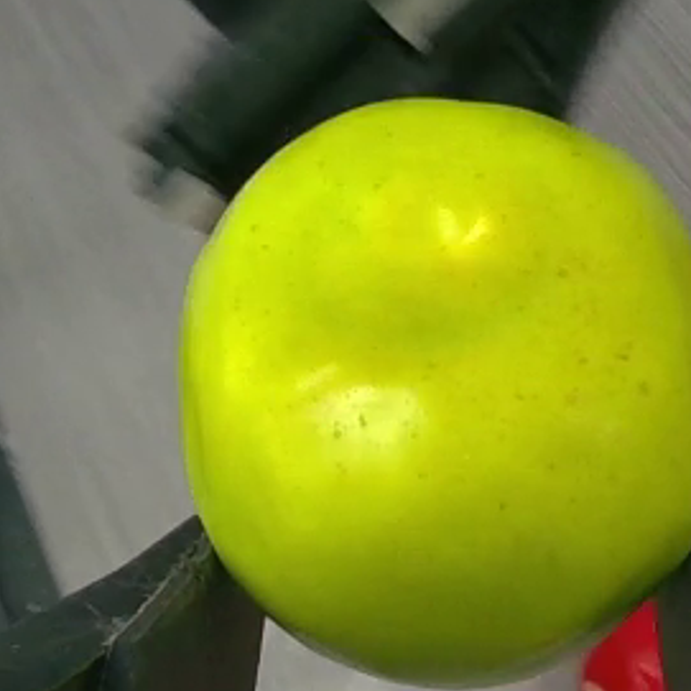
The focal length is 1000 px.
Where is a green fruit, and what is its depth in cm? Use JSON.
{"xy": [460, 393], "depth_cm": 9.8}
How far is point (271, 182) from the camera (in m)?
0.111
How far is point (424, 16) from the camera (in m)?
0.145
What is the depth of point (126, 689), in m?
0.083
